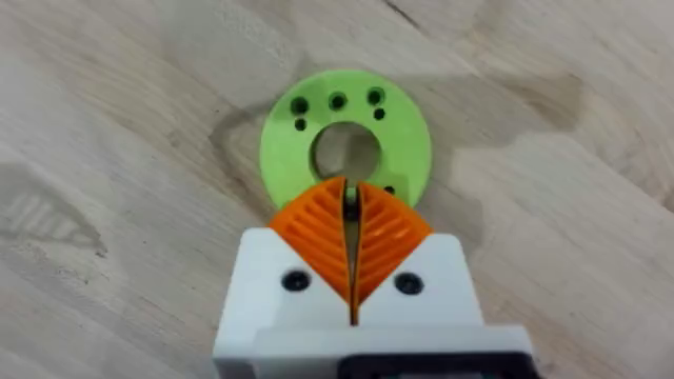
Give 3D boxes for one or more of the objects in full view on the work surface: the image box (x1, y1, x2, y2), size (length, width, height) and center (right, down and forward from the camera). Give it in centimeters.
- green ring disc: [260, 71, 432, 208], [8.2, 6.2, 3.2], [0.5, -2.6, 19.1] cm

